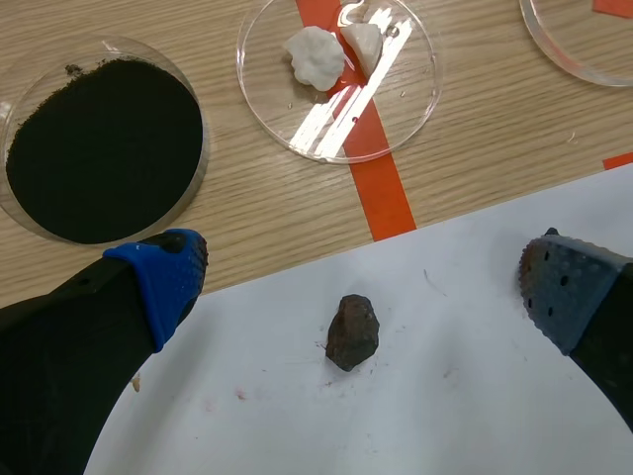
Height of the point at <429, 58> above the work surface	0.000 m
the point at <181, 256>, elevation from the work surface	0.068 m
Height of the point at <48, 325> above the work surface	0.100 m
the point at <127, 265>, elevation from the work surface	0.083 m
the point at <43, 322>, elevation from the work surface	0.101 m
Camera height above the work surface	0.167 m
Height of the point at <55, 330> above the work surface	0.098 m
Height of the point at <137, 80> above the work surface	0.000 m
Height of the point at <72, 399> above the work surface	0.094 m
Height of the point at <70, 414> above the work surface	0.094 m
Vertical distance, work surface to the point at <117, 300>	0.085 m
